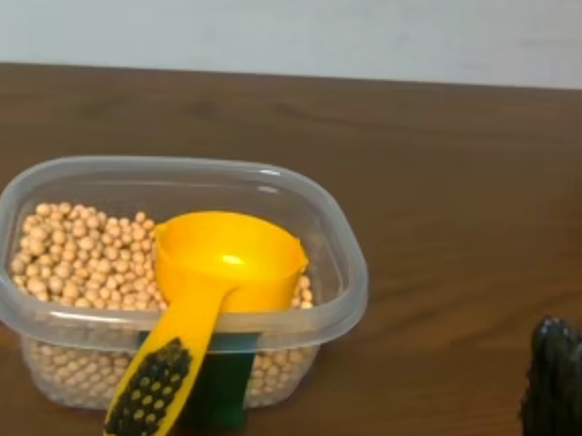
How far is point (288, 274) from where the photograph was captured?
0.926 ft

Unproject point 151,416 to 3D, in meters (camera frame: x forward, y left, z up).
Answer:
(0.191, 0.041, -0.058)

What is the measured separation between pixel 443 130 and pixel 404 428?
0.340 m

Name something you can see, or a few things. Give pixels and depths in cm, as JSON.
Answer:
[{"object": "bright yellow scoop", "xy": [201, 307], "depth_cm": 24.5}]

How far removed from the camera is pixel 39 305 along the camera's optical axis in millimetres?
232

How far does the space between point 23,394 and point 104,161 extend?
0.115 metres

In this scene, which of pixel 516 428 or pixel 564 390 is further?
pixel 516 428

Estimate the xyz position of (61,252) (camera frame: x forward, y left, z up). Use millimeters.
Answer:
(283, 102, -16)

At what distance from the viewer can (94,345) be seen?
0.761 ft

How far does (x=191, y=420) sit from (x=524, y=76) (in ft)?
1.852

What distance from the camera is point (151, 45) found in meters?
0.588

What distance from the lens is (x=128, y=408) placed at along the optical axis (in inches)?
7.55

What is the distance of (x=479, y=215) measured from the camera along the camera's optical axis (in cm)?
48.8

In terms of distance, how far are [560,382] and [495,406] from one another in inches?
10.52

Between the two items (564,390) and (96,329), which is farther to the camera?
(96,329)

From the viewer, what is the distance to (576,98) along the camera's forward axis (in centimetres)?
72.3

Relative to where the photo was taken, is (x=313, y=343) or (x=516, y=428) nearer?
(x=313, y=343)

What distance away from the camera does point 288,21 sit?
0.612 meters
